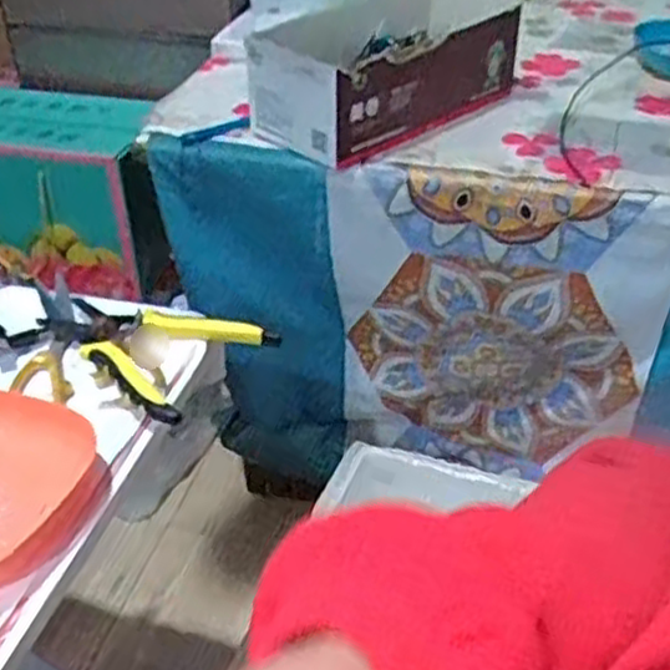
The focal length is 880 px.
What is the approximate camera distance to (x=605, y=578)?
12.36 inches

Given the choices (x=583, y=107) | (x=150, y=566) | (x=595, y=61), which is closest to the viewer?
(x=583, y=107)

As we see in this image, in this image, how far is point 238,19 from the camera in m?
0.99

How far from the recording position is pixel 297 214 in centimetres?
84.5

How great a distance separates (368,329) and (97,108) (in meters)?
0.42

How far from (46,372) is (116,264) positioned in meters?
0.48

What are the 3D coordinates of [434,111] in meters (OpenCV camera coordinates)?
(0.096, -0.216, 0.859)

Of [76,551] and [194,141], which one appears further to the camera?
[194,141]

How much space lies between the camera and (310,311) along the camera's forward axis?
0.93 m

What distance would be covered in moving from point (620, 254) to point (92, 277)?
63.4cm

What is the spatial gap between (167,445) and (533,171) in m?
0.62

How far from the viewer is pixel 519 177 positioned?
2.548 feet

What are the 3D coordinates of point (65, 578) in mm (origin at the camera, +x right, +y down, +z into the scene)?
(-147, 133, 479)

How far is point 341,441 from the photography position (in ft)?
3.42

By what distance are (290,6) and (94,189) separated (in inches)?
11.69

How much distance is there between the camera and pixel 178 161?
2.748ft

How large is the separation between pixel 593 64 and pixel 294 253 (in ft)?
1.30

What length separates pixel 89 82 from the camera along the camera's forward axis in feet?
3.73

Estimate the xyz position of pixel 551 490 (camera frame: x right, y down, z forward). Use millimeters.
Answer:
(91, 66, 373)

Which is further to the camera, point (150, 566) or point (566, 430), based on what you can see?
point (150, 566)

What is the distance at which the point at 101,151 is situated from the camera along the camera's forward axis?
1.00m

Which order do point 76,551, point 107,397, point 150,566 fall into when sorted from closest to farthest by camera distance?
point 76,551
point 107,397
point 150,566

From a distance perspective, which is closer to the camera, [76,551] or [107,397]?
[76,551]
